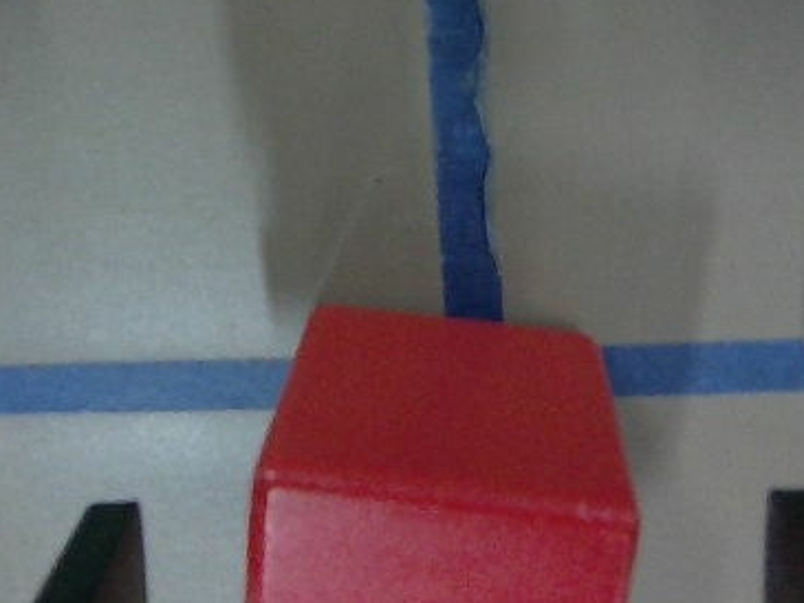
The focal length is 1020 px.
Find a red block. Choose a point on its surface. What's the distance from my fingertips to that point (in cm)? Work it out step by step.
Where the fingertips would meet: pixel (448, 520), depth: about 16.0 cm
Red block: pixel (448, 502), depth: about 12.9 cm
Ahead = object depth - fingertip depth = 12.9 - 16.0 = -3.1 cm
Right of the fingertips: about -0.2 cm
Down from the fingertips: about -1.3 cm
Distance = sqrt(ahead^2 + right^2 + down^2) = sqrt((-3.1)^2 + (-0.2)^2 + (-1.3)^2) = 3.4 cm
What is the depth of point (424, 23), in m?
0.160
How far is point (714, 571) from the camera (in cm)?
18.4
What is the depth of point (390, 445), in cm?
13.9
